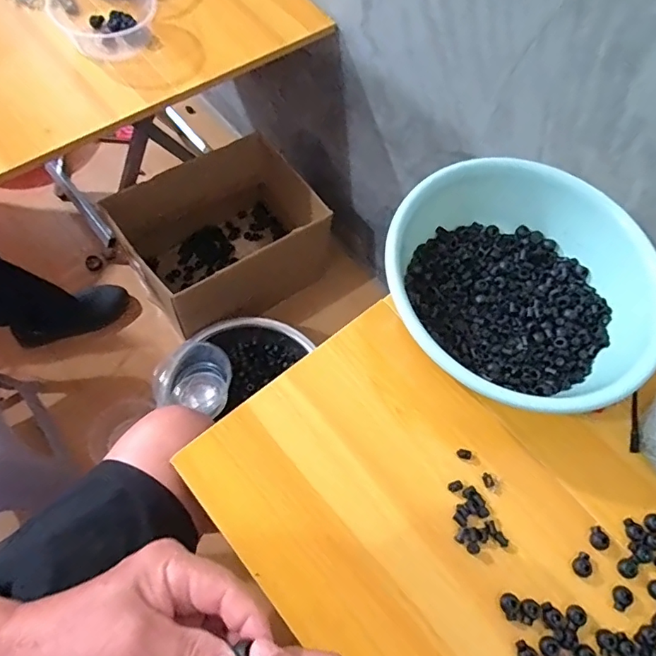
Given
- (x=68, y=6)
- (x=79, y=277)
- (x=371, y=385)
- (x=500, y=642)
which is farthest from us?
(x=79, y=277)

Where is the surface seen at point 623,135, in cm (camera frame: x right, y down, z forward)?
(34.5, -22.4, 56.7)

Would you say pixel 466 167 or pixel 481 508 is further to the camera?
pixel 466 167

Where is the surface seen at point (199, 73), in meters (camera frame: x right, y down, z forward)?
(-0.199, -0.396, 0.766)

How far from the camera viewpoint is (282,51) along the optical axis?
789 millimetres

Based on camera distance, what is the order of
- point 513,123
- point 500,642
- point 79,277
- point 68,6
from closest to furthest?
point 500,642, point 513,123, point 68,6, point 79,277

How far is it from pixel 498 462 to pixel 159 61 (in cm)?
76.4

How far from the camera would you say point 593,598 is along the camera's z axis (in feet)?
1.55

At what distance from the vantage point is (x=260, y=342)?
107.1 cm

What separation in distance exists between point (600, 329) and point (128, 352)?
0.92 metres

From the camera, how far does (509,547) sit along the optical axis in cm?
48.8

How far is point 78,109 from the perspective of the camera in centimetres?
86.7

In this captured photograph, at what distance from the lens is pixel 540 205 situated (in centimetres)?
59.9

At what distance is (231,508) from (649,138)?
0.60 meters

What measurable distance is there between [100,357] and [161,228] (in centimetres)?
31.9

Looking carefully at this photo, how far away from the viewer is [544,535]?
0.50m

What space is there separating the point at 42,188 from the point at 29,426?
2.083ft

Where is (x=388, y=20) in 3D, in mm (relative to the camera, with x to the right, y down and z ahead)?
(92, -468, 745)

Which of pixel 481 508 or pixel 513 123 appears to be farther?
pixel 513 123

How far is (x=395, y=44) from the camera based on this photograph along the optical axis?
76.0 cm

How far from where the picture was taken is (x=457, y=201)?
0.59 m

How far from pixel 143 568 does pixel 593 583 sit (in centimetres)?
43.3

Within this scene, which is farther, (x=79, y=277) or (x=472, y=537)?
(x=79, y=277)
